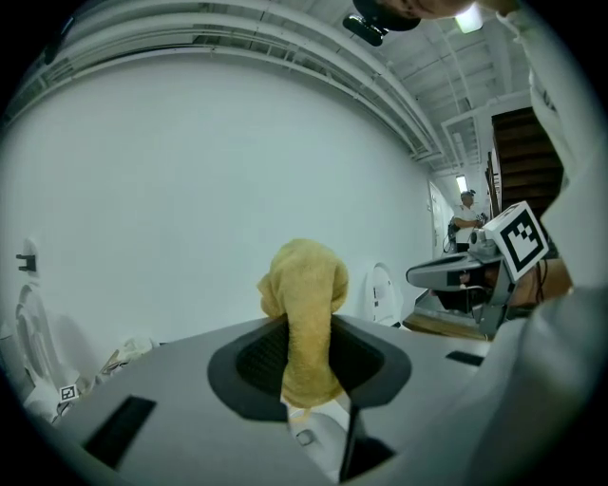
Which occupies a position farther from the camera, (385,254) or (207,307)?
(385,254)

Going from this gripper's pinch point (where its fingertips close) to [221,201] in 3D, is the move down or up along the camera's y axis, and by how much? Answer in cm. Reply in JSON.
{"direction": "up", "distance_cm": 24.4}

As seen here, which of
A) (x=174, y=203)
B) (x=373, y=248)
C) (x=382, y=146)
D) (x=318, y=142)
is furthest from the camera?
(x=382, y=146)

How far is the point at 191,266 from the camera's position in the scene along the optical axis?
516mm

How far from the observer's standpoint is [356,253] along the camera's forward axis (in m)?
0.98

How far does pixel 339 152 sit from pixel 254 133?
0.61 meters

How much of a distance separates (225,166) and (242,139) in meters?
0.19

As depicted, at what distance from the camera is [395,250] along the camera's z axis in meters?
1.27

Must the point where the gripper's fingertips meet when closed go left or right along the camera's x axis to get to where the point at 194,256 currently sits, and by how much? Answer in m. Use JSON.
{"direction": "left", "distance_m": 0.479}

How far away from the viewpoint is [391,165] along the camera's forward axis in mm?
1321

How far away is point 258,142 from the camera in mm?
659

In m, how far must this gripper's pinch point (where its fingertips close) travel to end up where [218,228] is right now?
0.62

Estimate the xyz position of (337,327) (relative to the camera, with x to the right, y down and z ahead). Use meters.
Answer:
(0.022, 0.056, 0.085)

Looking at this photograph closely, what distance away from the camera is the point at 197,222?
530 millimetres

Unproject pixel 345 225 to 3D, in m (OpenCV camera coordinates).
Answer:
(0.273, -0.123, 0.934)

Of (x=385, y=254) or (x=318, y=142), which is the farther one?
(x=385, y=254)

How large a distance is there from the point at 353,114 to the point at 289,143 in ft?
3.01

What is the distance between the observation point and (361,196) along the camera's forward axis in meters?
1.03

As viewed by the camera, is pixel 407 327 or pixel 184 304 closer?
pixel 184 304

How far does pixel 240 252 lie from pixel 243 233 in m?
0.09

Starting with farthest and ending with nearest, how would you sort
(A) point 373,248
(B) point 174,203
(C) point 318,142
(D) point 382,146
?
(D) point 382,146
(A) point 373,248
(C) point 318,142
(B) point 174,203

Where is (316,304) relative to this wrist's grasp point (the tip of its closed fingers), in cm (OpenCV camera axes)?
(0.0, -1.2, -1.6)

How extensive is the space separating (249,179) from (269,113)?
0.49 m

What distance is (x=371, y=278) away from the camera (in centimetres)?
96.0

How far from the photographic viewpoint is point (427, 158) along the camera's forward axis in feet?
5.22

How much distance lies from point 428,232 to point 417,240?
62.4 centimetres

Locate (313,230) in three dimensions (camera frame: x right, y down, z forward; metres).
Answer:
(0.054, -0.078, 0.814)
